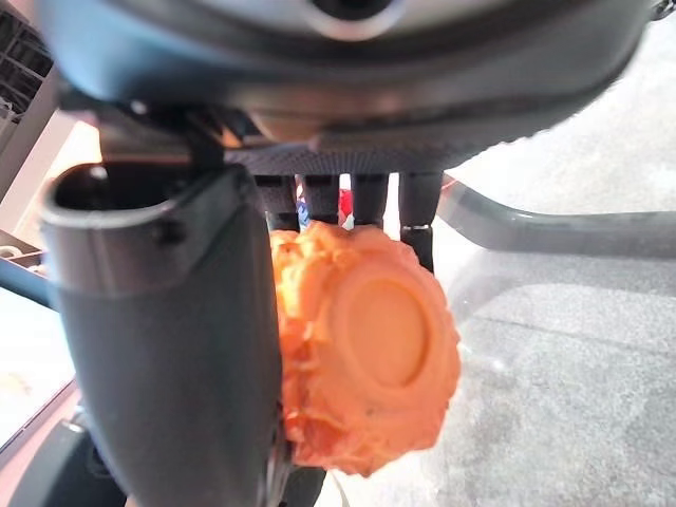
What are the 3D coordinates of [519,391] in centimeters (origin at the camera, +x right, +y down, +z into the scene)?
(31.0, 21.3, 53.2)

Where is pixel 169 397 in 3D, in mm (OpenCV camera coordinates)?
(-32, 26, 61)

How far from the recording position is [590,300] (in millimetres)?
505

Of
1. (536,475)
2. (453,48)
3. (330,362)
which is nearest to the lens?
(453,48)

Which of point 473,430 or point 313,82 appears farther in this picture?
point 473,430

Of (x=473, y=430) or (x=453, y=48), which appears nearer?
(x=453, y=48)

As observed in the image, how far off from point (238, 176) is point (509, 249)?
74.5 cm

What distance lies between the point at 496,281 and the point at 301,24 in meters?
0.73

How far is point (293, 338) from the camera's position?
4.64 inches

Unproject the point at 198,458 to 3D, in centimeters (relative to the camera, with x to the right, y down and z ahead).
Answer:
(-2.8, 4.0, 6.5)

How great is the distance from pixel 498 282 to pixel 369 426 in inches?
25.69

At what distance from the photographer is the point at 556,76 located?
52 millimetres

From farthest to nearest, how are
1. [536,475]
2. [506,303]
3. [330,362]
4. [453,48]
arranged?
[506,303], [536,475], [330,362], [453,48]

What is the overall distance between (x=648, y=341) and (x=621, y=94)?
1.557 feet

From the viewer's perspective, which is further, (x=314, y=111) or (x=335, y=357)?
(x=335, y=357)

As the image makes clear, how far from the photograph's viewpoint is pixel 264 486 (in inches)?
3.10

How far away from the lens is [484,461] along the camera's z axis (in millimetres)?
520

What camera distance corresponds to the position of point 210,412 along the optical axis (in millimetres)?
65

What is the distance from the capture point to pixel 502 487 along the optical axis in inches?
18.85

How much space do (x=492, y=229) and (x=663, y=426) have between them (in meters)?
0.41

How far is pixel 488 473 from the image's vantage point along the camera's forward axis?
506 millimetres

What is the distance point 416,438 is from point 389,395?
0.068ft

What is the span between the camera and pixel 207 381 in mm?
64
